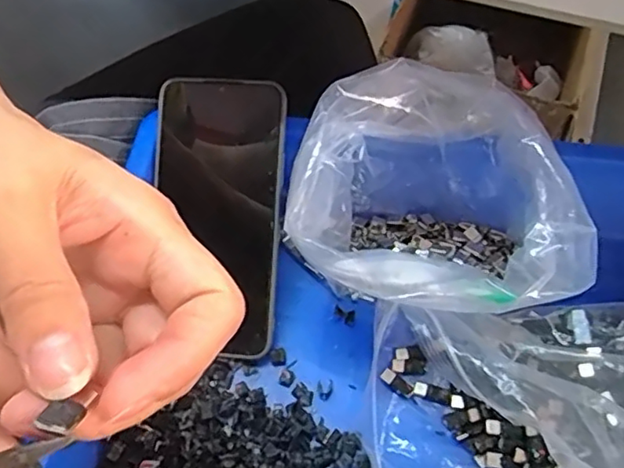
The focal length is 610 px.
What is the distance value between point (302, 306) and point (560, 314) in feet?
0.501

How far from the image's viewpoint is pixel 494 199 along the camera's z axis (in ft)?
1.221

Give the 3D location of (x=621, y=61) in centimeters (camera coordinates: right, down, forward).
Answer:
(59.4, -33.1, 116.2)

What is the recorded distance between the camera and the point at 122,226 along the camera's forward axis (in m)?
0.172

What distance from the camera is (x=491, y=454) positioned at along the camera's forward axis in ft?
1.069

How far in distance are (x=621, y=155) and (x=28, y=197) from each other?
12.47 inches

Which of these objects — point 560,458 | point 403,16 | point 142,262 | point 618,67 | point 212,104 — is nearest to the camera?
point 142,262

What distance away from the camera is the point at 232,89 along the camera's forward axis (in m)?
0.358

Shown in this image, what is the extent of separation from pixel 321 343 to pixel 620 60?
3.491 ft

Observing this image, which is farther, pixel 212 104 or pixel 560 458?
pixel 212 104

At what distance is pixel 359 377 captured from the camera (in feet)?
1.172

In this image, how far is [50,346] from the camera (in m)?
0.154

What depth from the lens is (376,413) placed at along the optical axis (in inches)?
13.62

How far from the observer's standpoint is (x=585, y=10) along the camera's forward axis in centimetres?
24.2

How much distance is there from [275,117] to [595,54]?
743 millimetres

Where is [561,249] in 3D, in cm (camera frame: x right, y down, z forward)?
(12.3, 0.8, 29.9)

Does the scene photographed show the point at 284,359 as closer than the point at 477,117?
No

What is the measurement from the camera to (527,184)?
323 mm

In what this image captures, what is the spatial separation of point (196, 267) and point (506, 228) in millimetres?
266

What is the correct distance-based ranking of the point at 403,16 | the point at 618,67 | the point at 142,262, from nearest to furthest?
the point at 142,262, the point at 403,16, the point at 618,67

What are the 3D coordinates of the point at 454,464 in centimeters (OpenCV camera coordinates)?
(7.7, 12.4, 33.1)

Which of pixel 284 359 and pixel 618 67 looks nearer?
pixel 284 359

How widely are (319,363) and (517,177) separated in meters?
0.155
